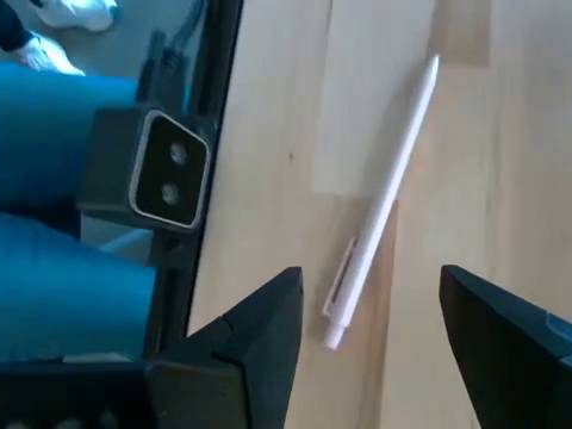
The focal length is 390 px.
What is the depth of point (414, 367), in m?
0.166
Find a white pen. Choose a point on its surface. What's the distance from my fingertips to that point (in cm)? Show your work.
Where the fingertips would meet: at (377, 281), depth ≈ 10.9 cm
White pen: at (346, 292), depth ≈ 17.6 cm
Ahead = object depth - fingertip depth = 17.6 - 10.9 = 6.7 cm
Right of the fingertips ≈ -0.8 cm
Down from the fingertips ≈ 1.6 cm
Total distance = sqrt(ahead^2 + right^2 + down^2) = sqrt(6.7^2 + (-0.8)^2 + 1.6^2) = 6.9 cm
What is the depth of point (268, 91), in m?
0.202
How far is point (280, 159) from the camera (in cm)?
19.4
